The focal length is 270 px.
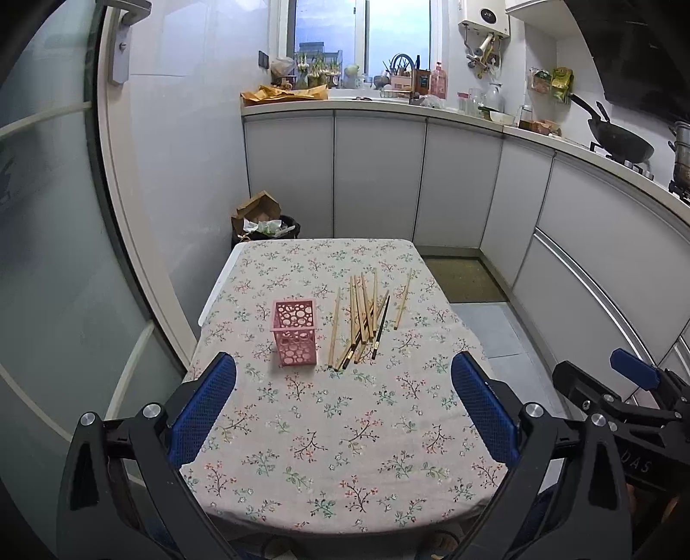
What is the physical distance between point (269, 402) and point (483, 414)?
40.2cm

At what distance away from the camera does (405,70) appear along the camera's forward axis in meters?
1.22

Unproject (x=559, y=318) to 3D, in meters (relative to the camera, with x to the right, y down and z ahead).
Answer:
(0.763, 0.129, 0.710)

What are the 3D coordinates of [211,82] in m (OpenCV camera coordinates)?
(-0.448, -0.670, 0.620)

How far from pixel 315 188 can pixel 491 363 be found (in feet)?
3.41

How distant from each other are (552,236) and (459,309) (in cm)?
50.9

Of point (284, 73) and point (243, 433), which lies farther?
point (284, 73)

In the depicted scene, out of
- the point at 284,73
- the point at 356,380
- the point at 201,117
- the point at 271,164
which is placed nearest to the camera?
the point at 356,380

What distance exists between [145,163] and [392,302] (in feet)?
2.23

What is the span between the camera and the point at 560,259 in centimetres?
71.0

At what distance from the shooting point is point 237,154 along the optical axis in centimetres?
96.1

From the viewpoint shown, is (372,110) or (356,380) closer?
(356,380)

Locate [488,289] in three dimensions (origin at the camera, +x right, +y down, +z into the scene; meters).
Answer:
(0.711, 0.037, 1.187)

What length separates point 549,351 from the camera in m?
0.75

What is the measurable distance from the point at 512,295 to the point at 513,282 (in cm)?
6.3

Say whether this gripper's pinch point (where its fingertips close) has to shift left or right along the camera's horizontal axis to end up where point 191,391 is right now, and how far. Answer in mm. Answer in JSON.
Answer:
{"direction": "left", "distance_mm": 57}

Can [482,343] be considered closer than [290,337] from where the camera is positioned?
No

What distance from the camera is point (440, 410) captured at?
39.5 cm

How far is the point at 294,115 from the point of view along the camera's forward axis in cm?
95.3

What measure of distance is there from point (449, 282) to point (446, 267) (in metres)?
0.13

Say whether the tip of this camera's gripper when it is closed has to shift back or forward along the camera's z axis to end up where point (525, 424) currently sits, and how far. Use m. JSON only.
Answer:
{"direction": "back", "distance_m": 0.069}

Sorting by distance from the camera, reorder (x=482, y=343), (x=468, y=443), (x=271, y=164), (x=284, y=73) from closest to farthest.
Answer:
1. (x=468, y=443)
2. (x=482, y=343)
3. (x=271, y=164)
4. (x=284, y=73)

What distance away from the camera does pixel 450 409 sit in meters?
0.40

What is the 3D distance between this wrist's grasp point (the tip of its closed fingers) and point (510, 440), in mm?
89

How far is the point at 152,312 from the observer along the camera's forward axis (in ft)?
1.17

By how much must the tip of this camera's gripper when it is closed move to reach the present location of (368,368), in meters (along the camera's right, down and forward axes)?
(0.044, 0.126, 0.344)

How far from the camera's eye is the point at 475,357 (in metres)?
0.48
